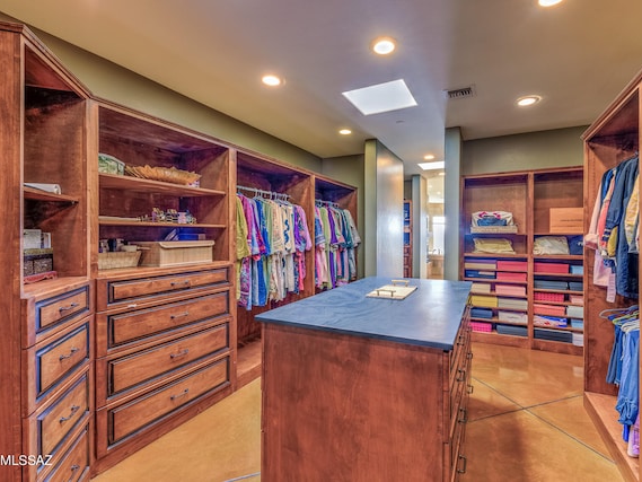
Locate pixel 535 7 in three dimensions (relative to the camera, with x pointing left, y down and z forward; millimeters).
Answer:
(-1170, -1277, 1741)

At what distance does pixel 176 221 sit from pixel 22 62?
1308 mm

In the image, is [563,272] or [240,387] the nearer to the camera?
[240,387]

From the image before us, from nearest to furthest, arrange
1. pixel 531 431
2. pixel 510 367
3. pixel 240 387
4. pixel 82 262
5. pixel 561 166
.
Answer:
pixel 82 262 < pixel 531 431 < pixel 240 387 < pixel 510 367 < pixel 561 166

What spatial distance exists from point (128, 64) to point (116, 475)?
268cm

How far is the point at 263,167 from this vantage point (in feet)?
10.9

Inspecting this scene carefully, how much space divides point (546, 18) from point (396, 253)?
359 cm

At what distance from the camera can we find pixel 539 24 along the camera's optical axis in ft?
6.20

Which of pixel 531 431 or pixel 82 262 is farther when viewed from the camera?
pixel 531 431

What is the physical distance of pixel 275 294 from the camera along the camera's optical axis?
3.21m

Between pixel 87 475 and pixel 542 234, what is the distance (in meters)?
4.50

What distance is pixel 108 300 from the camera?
1.76m

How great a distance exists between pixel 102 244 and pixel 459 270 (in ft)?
12.0

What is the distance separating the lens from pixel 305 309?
5.23ft

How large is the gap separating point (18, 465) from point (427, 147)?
198 inches

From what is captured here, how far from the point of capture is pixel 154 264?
2.16 metres

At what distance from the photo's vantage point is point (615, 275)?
2.07 meters

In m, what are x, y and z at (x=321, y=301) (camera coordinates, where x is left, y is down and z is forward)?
(0.00, 0.35, 1.78)

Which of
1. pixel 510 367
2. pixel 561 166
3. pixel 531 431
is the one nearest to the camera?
pixel 531 431

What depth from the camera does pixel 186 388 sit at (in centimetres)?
217

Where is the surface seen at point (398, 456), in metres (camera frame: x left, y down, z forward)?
(-0.29, 0.80, 1.16)

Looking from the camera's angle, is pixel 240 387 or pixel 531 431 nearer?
pixel 531 431

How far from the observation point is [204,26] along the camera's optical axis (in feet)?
6.15
